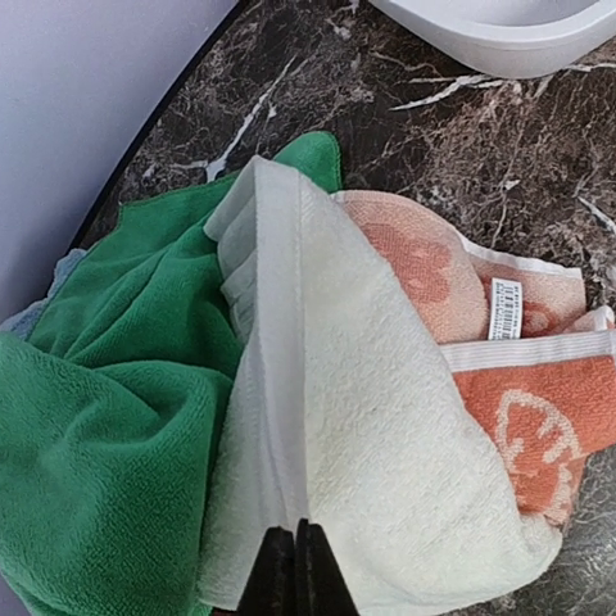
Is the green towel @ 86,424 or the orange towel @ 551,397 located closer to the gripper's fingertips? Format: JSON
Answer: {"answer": "green towel"}
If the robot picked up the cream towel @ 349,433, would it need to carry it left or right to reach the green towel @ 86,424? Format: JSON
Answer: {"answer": "left"}
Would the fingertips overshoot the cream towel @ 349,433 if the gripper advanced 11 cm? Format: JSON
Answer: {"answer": true}
